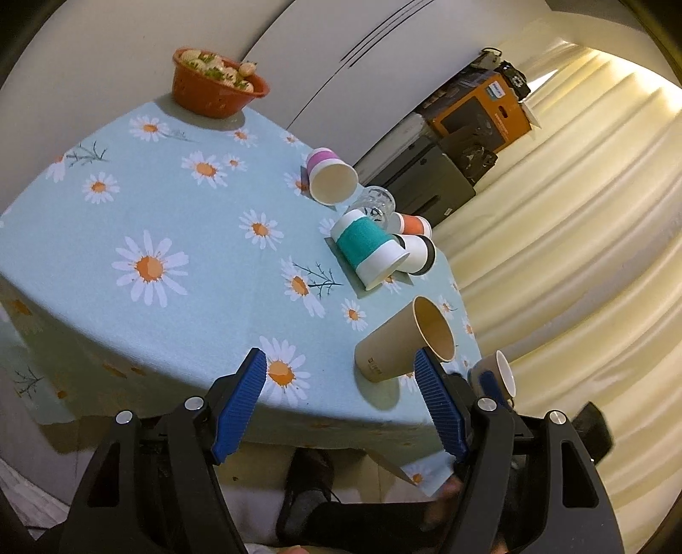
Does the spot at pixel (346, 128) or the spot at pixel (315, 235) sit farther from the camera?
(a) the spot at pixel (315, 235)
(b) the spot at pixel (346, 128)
b
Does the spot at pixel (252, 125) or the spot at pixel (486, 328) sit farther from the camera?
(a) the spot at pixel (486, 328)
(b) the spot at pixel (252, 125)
a
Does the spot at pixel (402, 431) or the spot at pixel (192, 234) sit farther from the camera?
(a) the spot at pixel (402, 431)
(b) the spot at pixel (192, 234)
a
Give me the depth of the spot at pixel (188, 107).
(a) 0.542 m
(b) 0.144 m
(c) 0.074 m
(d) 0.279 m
d
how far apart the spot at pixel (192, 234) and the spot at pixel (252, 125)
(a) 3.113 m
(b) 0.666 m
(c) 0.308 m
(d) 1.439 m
c
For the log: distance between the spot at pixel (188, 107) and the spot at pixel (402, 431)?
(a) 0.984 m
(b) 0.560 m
b
